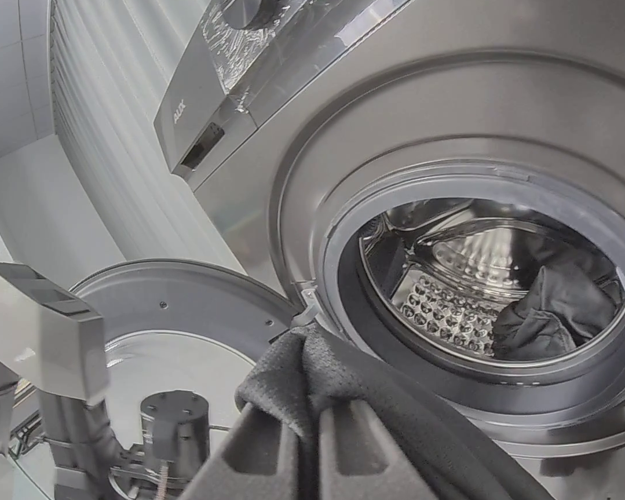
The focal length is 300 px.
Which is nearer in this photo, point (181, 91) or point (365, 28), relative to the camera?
point (365, 28)

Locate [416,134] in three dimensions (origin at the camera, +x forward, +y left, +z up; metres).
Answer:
(0.181, -0.069, 0.074)

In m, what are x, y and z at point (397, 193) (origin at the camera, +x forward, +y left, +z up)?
(0.209, -0.061, 0.039)

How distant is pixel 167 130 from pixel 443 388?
487 mm

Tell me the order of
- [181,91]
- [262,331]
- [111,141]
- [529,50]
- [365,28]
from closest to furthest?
1. [529,50]
2. [365,28]
3. [181,91]
4. [262,331]
5. [111,141]

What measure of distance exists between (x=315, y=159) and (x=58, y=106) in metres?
3.821

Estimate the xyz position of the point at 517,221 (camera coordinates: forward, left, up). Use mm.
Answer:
(435, -334, 37)

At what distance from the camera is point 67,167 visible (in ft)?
9.605

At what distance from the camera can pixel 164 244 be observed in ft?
6.886

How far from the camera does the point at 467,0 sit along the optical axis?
0.106 metres

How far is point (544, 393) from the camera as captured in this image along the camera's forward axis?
0.286 m

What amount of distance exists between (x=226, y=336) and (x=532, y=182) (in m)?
0.341

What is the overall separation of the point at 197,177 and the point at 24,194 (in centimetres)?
396.8

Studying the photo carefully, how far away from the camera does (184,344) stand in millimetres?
352

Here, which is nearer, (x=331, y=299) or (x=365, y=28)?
(x=365, y=28)

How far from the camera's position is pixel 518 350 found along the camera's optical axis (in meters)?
0.411

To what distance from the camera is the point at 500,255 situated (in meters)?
0.526

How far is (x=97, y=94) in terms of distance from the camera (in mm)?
1554

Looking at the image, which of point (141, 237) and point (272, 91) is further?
point (141, 237)

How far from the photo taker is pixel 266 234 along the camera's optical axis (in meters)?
0.346

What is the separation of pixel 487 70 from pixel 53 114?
4318 millimetres

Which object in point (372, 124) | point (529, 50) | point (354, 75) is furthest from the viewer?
point (372, 124)

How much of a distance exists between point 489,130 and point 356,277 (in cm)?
24.9
